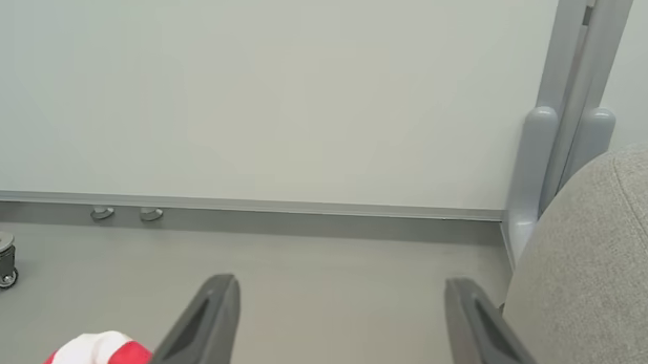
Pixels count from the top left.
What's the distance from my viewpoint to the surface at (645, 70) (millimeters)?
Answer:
585 millimeters or so.
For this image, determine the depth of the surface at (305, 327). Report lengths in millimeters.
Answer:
633 millimeters from the camera.
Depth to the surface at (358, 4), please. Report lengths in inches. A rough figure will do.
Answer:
It's 23 inches away.
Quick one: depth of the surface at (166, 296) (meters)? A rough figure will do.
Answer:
0.69 meters from the camera.
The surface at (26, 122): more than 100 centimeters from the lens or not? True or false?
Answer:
False.
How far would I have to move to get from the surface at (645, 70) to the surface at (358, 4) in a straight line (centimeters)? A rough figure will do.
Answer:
Close to 33 centimeters.
